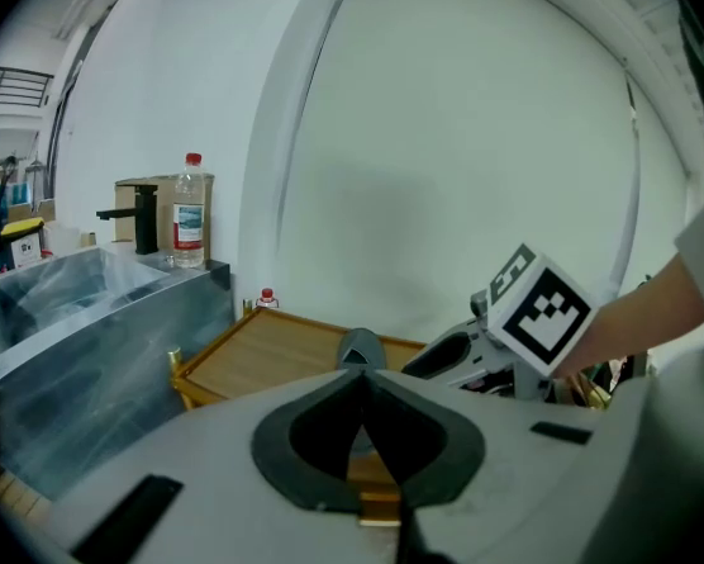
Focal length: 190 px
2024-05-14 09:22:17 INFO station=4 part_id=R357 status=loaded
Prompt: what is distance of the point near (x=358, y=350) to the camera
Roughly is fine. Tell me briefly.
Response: Looks like 37 centimeters.

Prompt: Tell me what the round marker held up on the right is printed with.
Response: It's a cube, with black-and-white square patterns.

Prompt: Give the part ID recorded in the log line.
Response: The part ID in the log line is R357.

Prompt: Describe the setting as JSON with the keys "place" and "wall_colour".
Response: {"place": "indoors", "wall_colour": "white"}

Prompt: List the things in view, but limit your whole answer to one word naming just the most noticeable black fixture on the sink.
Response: Faucet

